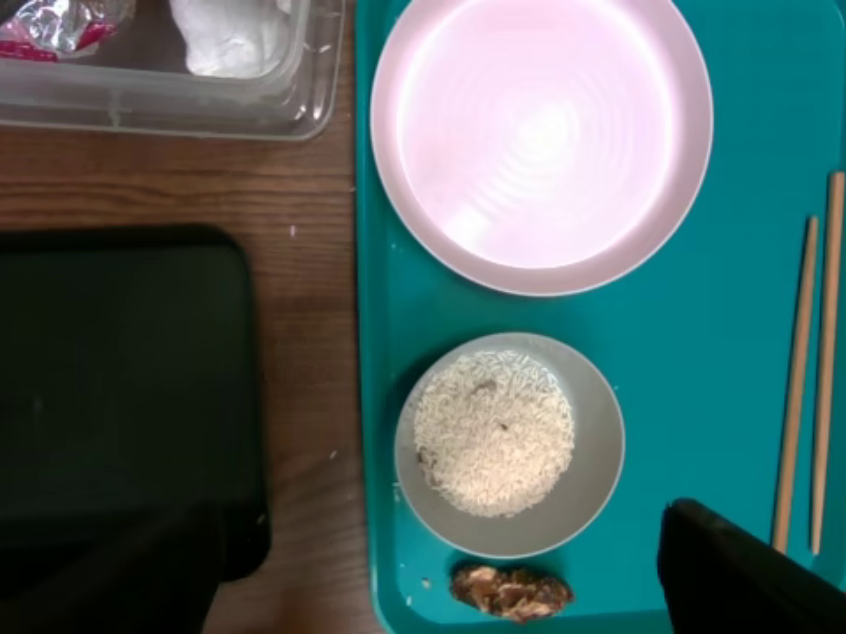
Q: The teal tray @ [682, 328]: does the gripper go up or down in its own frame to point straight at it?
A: down
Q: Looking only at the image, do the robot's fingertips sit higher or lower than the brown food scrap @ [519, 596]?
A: higher
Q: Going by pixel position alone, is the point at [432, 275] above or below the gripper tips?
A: above
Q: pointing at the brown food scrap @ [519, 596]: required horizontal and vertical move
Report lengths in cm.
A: right by 4.4 cm; down by 21.8 cm
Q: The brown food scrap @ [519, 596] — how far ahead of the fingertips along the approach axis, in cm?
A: 15.6 cm
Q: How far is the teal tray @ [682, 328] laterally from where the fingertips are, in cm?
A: right by 14.4 cm
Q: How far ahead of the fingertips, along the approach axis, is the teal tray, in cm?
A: 23.6 cm
